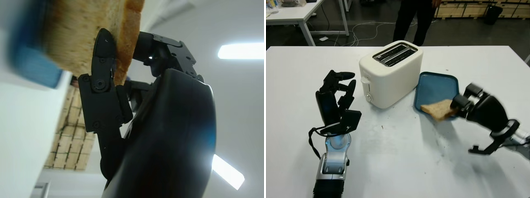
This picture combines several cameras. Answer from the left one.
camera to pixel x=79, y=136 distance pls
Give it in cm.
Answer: Approximately 342.6 cm
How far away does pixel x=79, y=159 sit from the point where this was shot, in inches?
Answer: Approximately 142.1 in
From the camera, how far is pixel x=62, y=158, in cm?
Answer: Approximately 350.0 cm
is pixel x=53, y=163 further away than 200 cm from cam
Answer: Yes
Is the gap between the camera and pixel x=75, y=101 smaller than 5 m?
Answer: Yes
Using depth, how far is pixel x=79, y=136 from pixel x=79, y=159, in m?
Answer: Approximately 0.744 m
